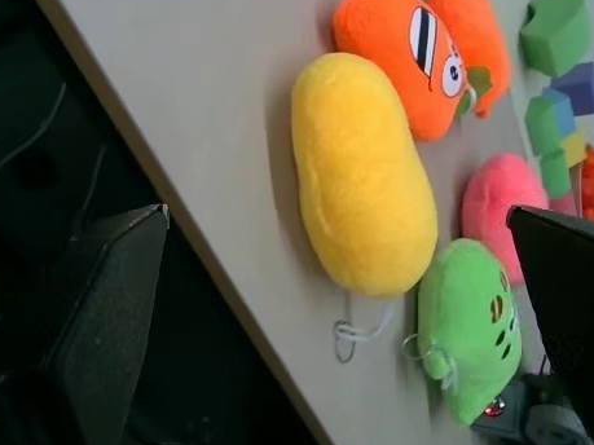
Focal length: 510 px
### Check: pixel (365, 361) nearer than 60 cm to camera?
Yes

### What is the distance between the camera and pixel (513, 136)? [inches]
Its depth is about 19.4 in.

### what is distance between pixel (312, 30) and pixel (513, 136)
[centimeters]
Around 32.3 cm.

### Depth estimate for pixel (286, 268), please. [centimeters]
22.4 cm, roughly.

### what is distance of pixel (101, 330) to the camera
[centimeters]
Around 7.0 cm.

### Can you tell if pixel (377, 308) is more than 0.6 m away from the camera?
No

